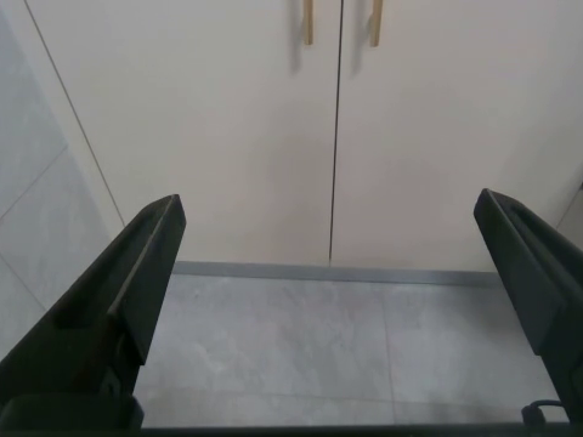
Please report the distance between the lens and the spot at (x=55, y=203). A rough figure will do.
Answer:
It's 63 cm away.
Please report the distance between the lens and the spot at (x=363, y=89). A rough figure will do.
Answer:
It's 57 cm away.
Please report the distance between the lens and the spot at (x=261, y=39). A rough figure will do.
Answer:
It's 53 cm away.
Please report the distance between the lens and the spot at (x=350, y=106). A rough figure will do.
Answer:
It's 59 cm away.
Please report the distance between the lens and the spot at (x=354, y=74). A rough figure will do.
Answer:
It's 55 cm away.
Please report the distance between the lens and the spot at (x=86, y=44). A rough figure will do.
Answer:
It's 54 cm away.
